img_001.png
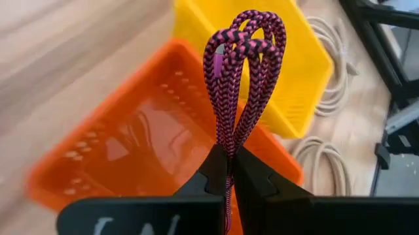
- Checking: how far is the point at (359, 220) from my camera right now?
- ~3.6 cm
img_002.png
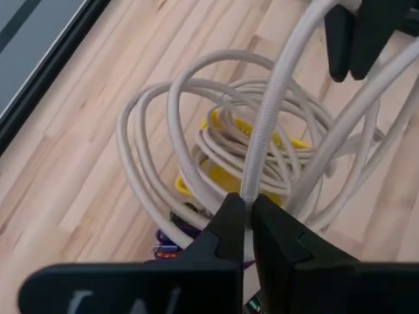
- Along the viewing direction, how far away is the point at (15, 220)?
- ~40.3 cm
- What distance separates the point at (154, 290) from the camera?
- ~3.5 cm
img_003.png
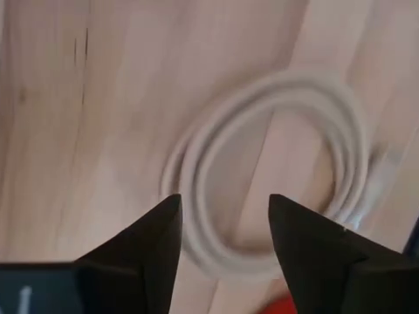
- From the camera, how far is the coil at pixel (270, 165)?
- ~18.4 cm
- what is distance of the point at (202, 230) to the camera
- ~17.7 cm
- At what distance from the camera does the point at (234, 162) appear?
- ~17.2 cm
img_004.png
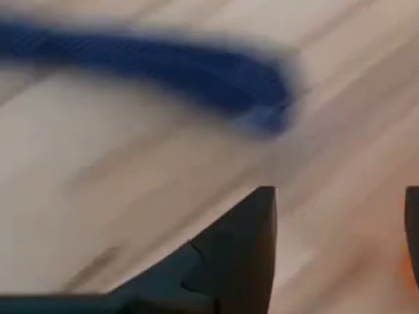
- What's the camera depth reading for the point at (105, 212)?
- ~17.0 cm
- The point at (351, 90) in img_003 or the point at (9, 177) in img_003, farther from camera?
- the point at (351, 90) in img_003
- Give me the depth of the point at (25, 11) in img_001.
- ~15.1 cm
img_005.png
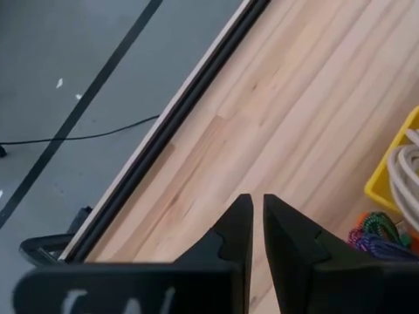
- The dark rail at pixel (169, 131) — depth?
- ~45.0 cm
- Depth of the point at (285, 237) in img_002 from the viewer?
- ~7.0 cm
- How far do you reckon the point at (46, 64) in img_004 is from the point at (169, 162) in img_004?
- ~5.3 cm
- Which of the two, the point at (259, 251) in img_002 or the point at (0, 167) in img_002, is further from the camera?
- the point at (0, 167) in img_002
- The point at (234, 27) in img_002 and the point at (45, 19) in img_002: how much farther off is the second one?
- ~104.3 cm
